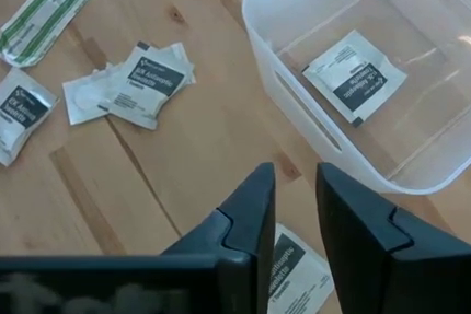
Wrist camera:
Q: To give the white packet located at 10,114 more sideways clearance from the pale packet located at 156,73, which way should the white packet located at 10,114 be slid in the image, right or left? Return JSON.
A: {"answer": "left"}
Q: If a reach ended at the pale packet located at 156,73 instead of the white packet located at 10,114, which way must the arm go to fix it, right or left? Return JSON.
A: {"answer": "left"}
